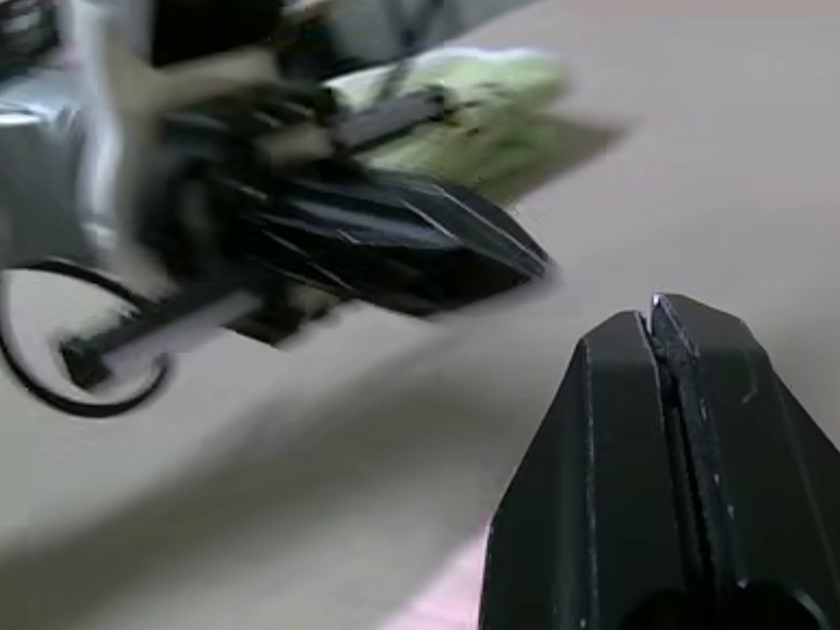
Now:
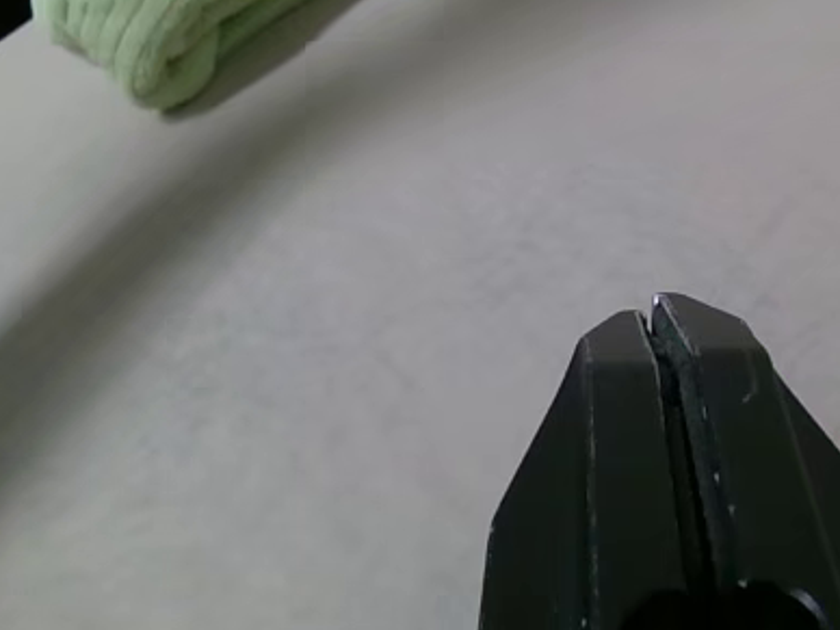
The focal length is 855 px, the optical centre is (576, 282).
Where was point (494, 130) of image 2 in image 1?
hidden
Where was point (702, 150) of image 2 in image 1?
out of view
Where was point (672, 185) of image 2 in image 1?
[833, 400]
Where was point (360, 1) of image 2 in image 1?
[533, 191]
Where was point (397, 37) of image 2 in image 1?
[570, 230]
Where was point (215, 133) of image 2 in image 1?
hidden
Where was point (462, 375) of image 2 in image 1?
hidden
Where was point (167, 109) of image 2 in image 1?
hidden
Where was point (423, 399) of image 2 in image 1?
hidden
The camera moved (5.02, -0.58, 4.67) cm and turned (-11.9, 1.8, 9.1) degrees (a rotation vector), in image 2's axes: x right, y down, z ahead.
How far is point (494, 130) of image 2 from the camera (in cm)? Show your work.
Same point in image 1: hidden, so can't triangulate
Depth by eye ≈ 29.0 cm
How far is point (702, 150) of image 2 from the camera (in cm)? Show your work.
Same point in image 1: out of view, so can't triangulate
Depth by eye ≈ 24.6 cm
